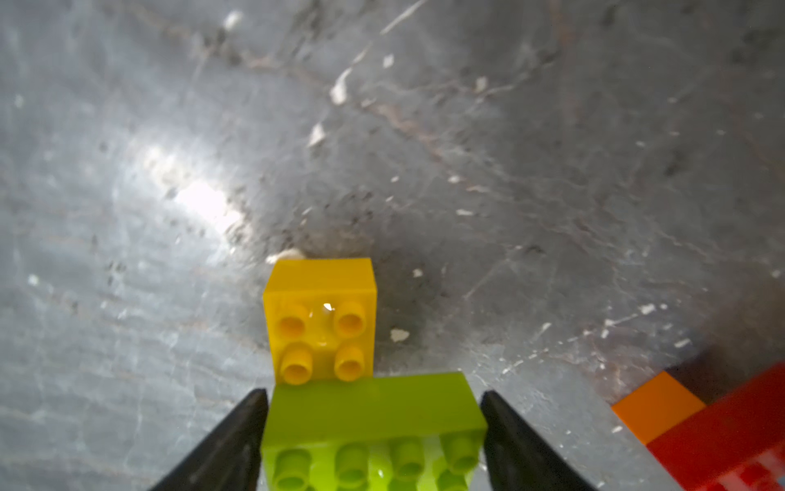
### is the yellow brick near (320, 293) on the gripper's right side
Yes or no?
no

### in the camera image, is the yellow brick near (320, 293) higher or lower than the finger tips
higher

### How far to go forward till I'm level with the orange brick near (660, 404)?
28 mm

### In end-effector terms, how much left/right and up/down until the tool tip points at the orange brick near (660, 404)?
140 mm right, 40 mm down

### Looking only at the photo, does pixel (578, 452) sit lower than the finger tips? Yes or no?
yes

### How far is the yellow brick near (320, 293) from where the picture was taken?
77 mm

